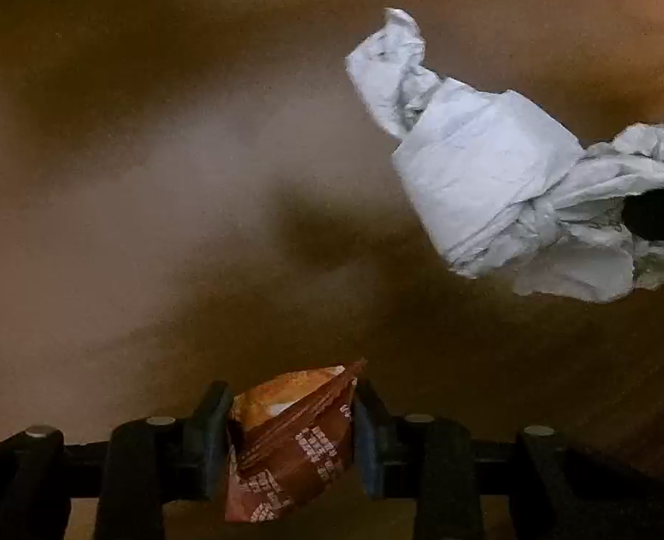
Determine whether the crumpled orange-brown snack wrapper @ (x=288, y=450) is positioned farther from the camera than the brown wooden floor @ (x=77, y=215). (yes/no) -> No.
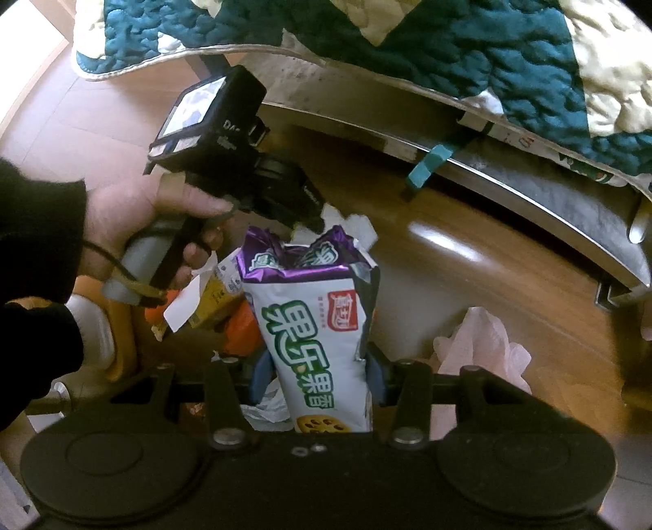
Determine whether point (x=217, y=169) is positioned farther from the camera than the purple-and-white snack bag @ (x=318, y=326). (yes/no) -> Yes.
